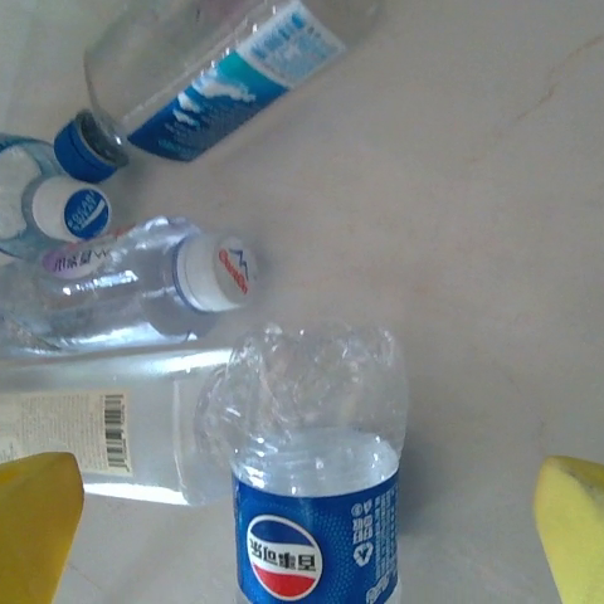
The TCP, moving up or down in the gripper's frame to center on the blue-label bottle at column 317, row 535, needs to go 5 centimeters down.
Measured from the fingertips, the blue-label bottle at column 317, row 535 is 6 centimeters away.
